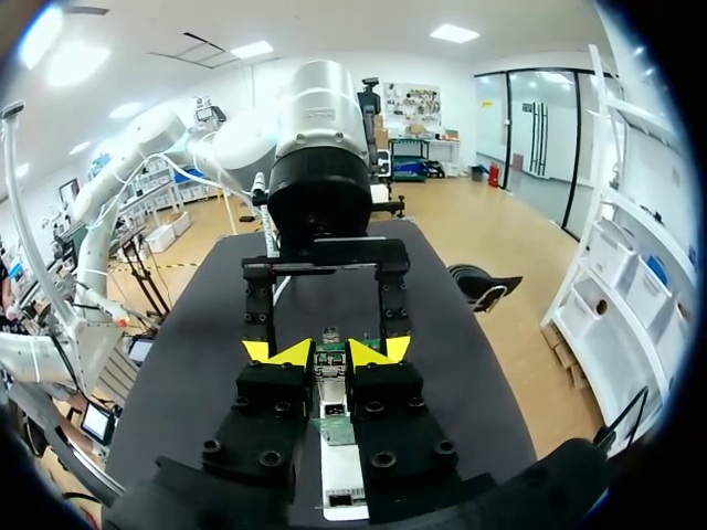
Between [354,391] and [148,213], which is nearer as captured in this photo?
[354,391]

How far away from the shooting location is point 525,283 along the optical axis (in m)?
1.38

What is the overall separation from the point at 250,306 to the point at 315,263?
6.2cm

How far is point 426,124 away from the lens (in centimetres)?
328.3

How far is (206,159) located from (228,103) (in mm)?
3751

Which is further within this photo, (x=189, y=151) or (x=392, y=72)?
(x=392, y=72)

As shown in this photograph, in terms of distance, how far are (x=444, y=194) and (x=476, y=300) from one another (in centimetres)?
258.7

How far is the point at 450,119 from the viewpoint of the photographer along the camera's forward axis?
3.23m

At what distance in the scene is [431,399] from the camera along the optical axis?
10.79 inches

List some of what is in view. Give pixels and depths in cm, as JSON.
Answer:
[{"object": "module", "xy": [328, 341], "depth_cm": 21.3}]

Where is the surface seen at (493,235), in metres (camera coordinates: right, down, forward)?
(1.569, -0.222, 1.991)

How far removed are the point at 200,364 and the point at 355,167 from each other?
1.371 feet

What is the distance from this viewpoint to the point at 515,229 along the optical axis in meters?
2.06

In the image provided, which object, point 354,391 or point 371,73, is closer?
point 354,391

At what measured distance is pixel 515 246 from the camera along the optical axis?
1791mm

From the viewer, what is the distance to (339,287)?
0.51 metres

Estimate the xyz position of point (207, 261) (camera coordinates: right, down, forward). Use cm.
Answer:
(-40.4, 1.1, 63.7)

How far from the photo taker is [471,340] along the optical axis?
348 millimetres
